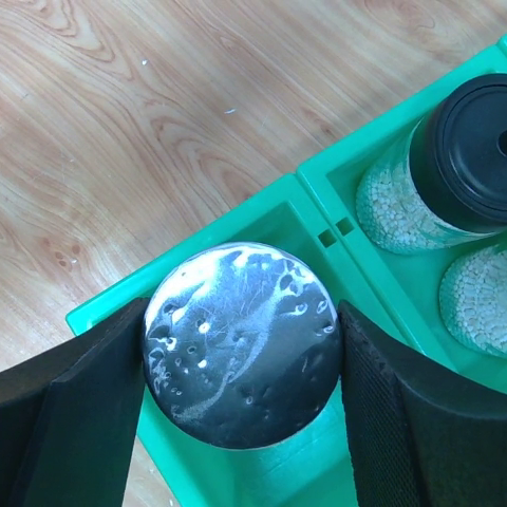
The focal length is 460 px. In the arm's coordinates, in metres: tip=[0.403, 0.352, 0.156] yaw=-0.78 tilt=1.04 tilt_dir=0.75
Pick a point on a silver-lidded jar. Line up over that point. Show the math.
Silver-lidded jar: at (240, 343)
Where the gripper would land: (241, 310)
Error right in the picture ≈ -0.001 m
Error up in the picture ≈ -0.011 m
Picture right, in the arm's axes = (cos(yaw), sin(yaw)) = (cos(-0.78), sin(-0.78)) = (0.711, -0.703)
Picture up, in the arm's axes = (-sin(yaw), cos(yaw)) = (0.703, 0.711)
Move = error right × picture right + error up × picture up = -0.001 × (0.711, -0.703) + (-0.011) × (0.703, 0.711) = (-0.008, -0.007) m
Target = tip + move = (0.403, 0.352) + (-0.008, -0.007) = (0.395, 0.345) m
Length of the move = √((-0.008)² + (-0.007)²) = 0.011 m
Lined up before the move (within 0.02 m)? 0.011 < 0.02, so yes
